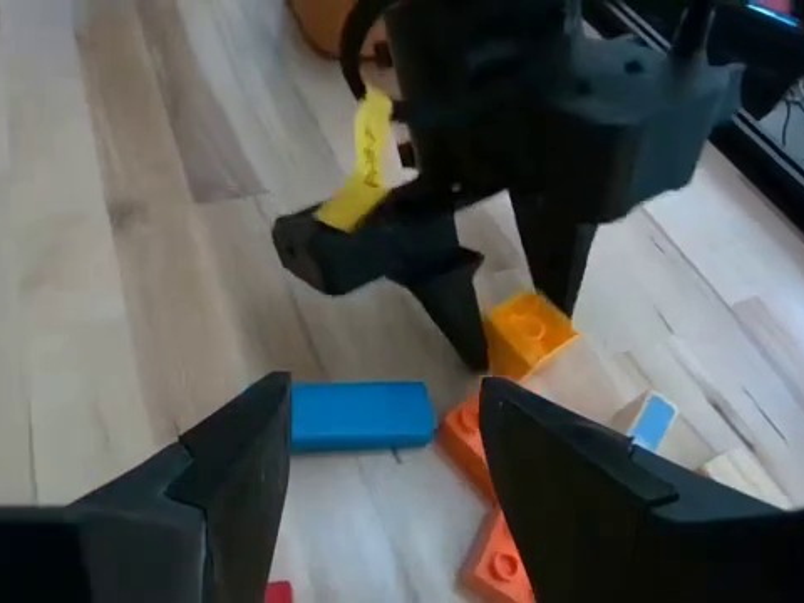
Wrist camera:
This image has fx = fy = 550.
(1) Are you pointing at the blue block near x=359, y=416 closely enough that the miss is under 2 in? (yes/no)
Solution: no
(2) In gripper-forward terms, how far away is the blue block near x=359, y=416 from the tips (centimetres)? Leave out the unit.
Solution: 9.4
